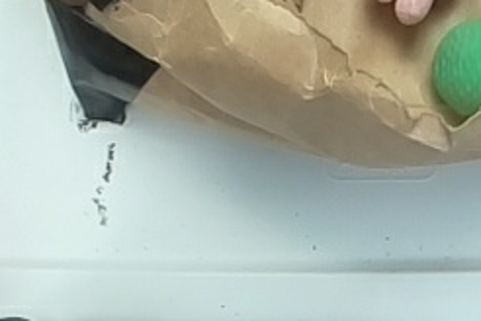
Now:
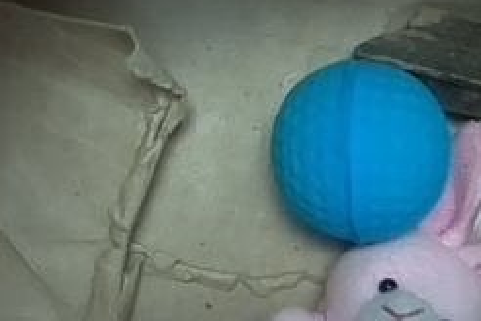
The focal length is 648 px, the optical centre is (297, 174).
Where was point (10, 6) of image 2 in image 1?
out of view
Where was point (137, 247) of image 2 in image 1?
out of view
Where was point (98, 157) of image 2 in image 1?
out of view
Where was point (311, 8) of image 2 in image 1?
out of view
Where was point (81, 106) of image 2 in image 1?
out of view
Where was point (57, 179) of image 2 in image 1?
out of view
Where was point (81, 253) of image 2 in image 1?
out of view
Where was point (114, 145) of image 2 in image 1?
out of view
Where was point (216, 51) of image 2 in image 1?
out of view
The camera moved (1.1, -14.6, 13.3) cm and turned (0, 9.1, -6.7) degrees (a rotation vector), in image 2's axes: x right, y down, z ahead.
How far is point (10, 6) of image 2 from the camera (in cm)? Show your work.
Same point in image 1: out of view, so can't triangulate
Depth by eye ≈ 14.9 cm
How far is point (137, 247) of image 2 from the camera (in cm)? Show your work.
Same point in image 1: out of view, so can't triangulate
Depth by eye ≈ 15.4 cm
